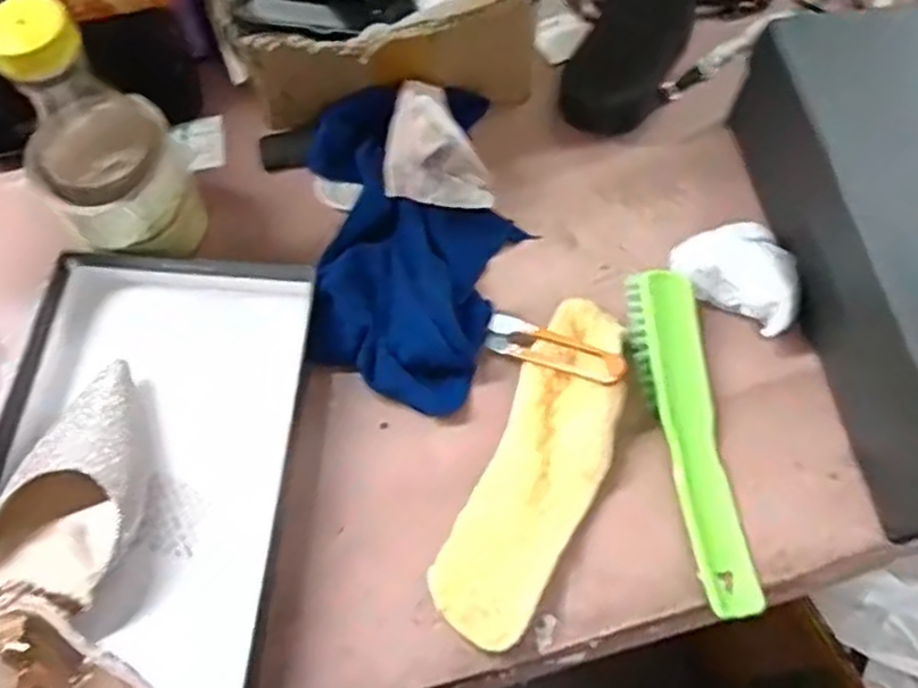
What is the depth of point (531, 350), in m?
0.47
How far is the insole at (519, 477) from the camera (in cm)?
45.4
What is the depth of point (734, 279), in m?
0.48
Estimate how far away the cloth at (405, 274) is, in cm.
50.4
